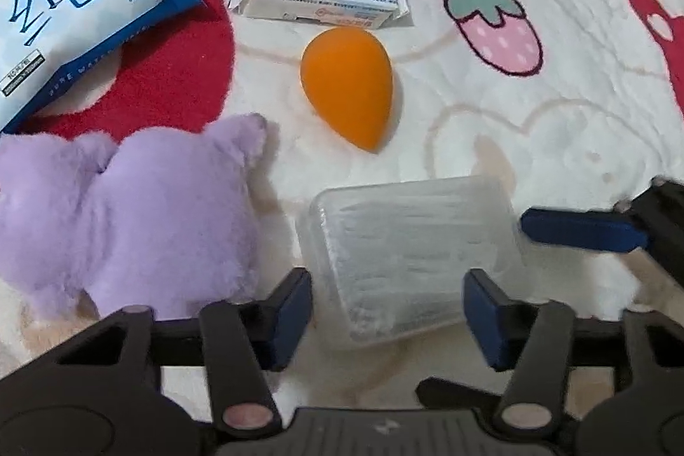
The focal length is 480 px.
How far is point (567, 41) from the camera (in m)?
0.305
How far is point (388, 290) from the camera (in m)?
0.170
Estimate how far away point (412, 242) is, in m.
0.180
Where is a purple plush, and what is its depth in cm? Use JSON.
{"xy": [150, 219], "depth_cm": 13.1}
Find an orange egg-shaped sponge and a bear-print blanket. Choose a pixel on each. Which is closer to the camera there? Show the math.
Orange egg-shaped sponge: at (345, 67), depth ≈ 18.9 cm
Bear-print blanket: at (557, 55), depth ≈ 29.3 cm
Depths: 18.9 < 29.3
Closer: orange egg-shaped sponge
